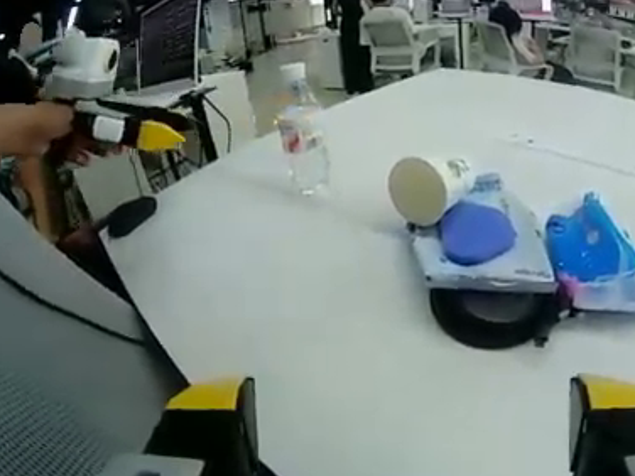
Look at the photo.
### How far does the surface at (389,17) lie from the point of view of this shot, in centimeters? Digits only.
245.5

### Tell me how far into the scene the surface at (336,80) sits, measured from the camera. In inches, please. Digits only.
168.0

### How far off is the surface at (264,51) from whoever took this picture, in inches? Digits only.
208.9

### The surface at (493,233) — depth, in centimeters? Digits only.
30.6

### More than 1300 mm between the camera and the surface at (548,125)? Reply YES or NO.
NO.

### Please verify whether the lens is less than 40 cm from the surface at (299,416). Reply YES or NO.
YES.

